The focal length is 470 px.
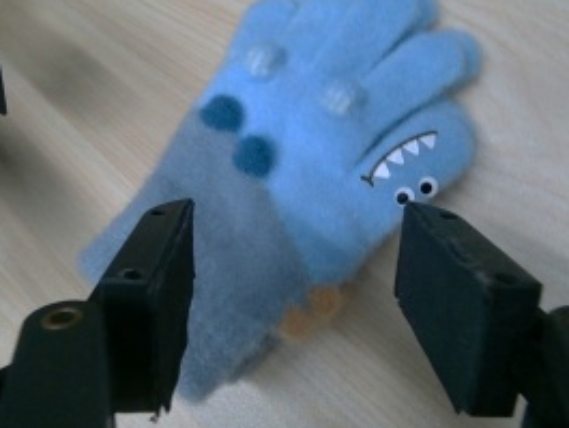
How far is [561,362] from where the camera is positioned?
0.209 feet

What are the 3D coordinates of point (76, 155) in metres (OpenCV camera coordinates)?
(-0.086, -0.024, 0.185)

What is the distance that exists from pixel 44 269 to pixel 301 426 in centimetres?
11.2

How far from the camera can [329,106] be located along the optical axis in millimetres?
141

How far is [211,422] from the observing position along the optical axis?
0.472 feet

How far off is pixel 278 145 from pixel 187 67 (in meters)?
0.07

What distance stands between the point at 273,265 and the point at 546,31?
4.35 inches

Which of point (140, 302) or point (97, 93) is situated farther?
point (97, 93)

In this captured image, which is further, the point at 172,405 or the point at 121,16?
the point at 121,16

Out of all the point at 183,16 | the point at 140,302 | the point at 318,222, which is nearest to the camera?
the point at 140,302

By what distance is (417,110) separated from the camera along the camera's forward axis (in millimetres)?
144

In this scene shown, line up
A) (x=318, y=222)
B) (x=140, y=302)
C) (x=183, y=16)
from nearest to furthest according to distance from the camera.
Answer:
(x=140, y=302) → (x=318, y=222) → (x=183, y=16)

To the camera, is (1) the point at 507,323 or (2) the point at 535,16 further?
(2) the point at 535,16

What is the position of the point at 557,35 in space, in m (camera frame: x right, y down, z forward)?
(0.083, -0.054, 0.146)

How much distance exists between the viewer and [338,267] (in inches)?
5.17

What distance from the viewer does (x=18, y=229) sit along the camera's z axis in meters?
0.18

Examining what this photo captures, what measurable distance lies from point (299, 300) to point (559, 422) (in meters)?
0.07

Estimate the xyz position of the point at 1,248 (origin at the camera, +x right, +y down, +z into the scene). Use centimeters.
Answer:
(-11.7, 1.4, 18.4)

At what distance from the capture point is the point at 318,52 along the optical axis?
0.15 meters

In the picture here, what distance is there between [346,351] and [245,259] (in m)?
0.04

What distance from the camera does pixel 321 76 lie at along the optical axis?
0.476 ft

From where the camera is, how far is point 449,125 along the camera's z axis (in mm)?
139
